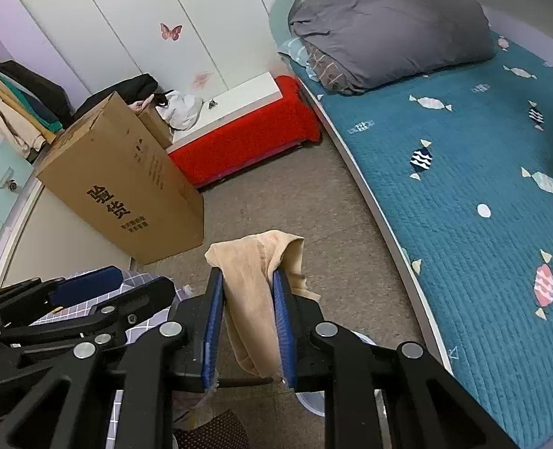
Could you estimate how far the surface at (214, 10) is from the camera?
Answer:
1.16 m
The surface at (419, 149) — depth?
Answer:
0.76 m
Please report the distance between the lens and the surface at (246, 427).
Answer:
0.85 m
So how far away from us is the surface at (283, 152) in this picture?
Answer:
1.62 m
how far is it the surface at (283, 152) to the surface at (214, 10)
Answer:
0.91 m
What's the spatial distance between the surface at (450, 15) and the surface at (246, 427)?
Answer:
1.74 m
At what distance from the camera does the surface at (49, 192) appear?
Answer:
1.00 m
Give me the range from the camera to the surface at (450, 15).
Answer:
0.72 m
